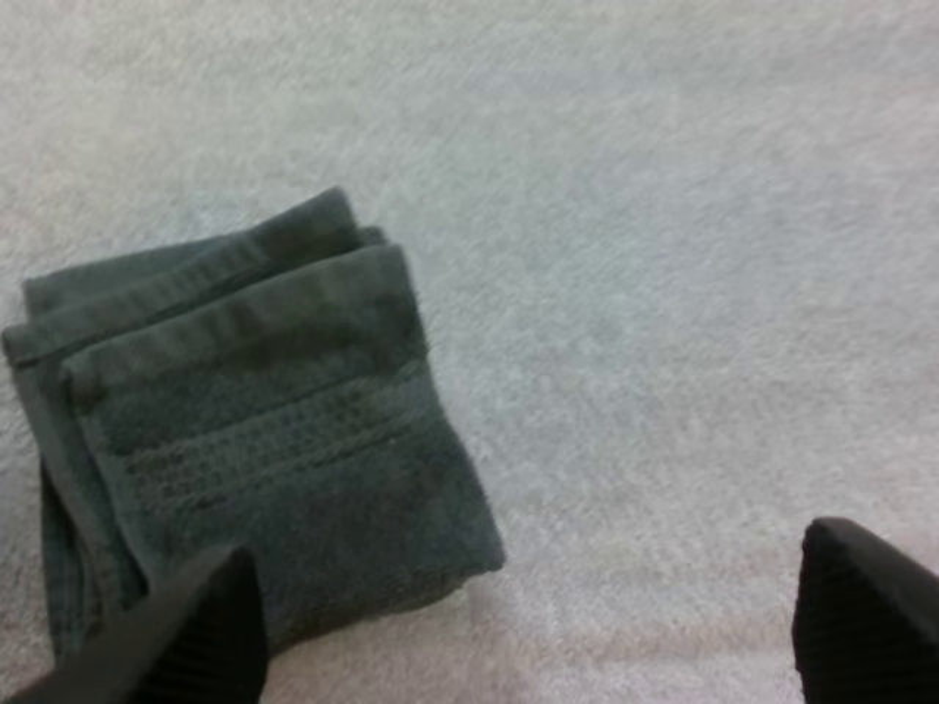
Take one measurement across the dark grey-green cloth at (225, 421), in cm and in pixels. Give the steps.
True size ≈ 15.9 cm
Opposite edges: (173, 247), (292, 642)
Size in the image = √((292 - 173)² + (642 - 247)²) = 413 px
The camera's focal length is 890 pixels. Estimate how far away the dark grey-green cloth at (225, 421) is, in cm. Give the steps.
Depth = focal length × true size / size in the image = 890 × 15.9 / 413 = 34.3 cm
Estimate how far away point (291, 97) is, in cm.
41.8
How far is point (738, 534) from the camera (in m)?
0.385
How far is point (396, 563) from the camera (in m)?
0.315
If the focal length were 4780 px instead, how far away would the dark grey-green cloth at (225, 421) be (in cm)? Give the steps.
Depth = focal length × true size / size in the image = 4780 × 15.9 / 413 = 184.0 cm
